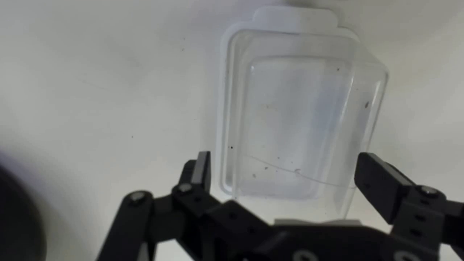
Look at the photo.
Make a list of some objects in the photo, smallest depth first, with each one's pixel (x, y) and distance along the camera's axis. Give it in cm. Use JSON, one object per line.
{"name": "clear plastic container", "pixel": [300, 110], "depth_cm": 23.1}
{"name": "black round object", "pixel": [22, 237], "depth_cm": 26.4}

